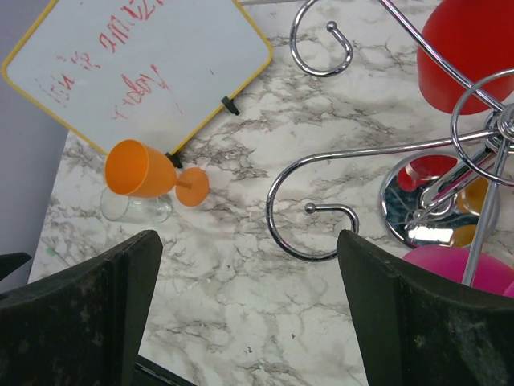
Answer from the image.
Q1. Slicing the image top to bottom at a point between the orange cup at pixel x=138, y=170 and the marble, would the orange cup be in the right or left half?
A1. Left

Q2. If my eyes are on the orange cup and I'm where the camera is, should I glance left or right to spot the marble?
A2. Right

Q3. If the robot must leave behind whichever item appears nearer the bottom of the photo, which of the marble or the orange cup does it take?
A3. The orange cup

